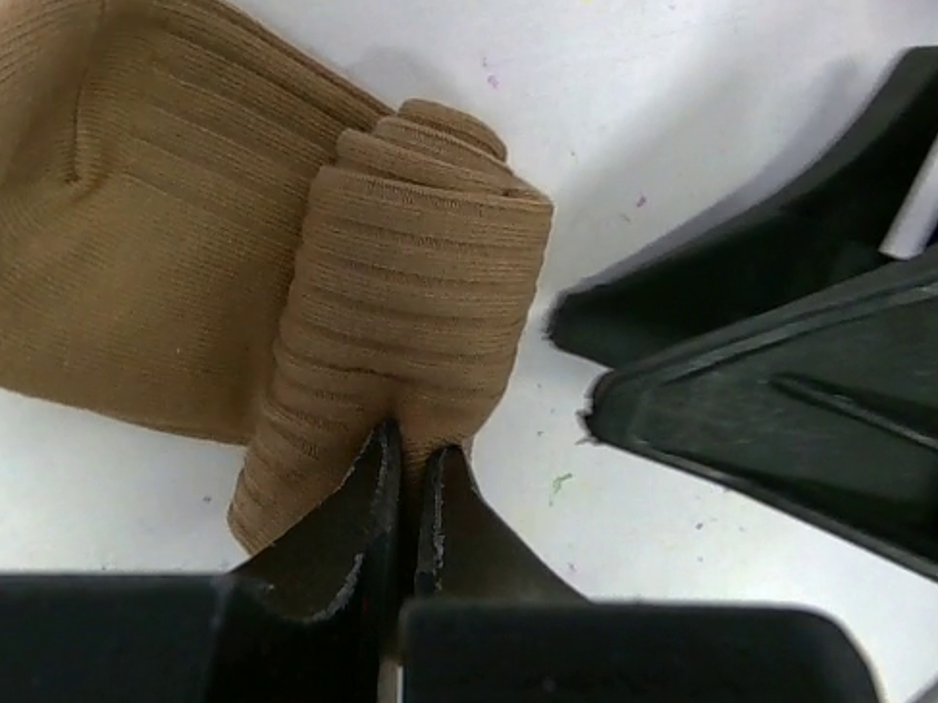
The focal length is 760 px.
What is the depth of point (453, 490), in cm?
10.9
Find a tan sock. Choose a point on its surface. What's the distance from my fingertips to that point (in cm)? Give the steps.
Where the fingertips would meet: at (423, 449), depth ≈ 14.9 cm
Tan sock: at (91, 237), depth ≈ 13.2 cm
Ahead = object depth - fingertip depth = 13.2 - 14.9 = -1.7 cm
Right of the fingertips ≈ -5.8 cm
Down from the fingertips ≈ -3.9 cm
Distance = √(ahead² + right² + down²) = √((-1.7)² + (-5.8)² + (-3.9)²) = 7.2 cm
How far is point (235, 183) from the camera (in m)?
0.141
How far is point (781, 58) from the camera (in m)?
0.212
